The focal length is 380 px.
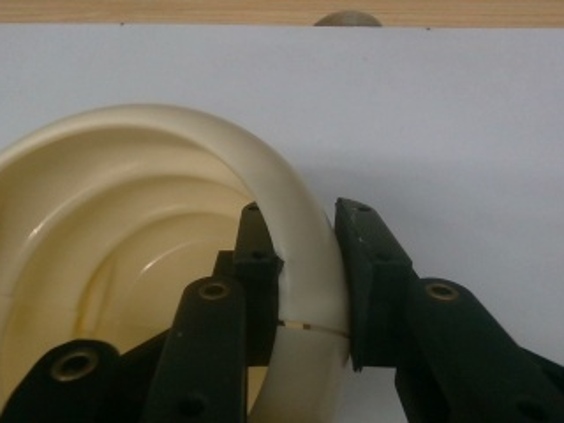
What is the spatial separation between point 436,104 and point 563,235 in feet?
0.274

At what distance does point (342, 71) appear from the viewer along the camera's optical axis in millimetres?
218

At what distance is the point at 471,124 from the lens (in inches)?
7.59

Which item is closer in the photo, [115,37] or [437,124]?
[437,124]

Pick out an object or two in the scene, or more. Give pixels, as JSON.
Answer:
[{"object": "pot", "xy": [71, 265]}]

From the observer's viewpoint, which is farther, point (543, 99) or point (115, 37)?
point (115, 37)

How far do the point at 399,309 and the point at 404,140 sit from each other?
137 mm

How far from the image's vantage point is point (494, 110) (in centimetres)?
19.4

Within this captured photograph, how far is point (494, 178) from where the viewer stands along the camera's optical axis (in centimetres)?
17.9

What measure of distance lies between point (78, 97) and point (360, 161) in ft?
0.592

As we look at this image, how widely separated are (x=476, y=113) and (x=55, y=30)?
0.933ft

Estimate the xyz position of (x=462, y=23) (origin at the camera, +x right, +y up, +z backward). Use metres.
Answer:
(0.110, 0.115, -0.236)

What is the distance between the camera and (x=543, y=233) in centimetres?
16.6

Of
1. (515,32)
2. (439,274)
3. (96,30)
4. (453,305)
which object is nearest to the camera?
(453,305)

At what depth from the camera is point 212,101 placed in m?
0.221

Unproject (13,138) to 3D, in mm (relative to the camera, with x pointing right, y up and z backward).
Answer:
(-167, 46, -230)

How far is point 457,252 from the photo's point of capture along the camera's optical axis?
16.7cm

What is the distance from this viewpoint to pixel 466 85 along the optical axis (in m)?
0.203
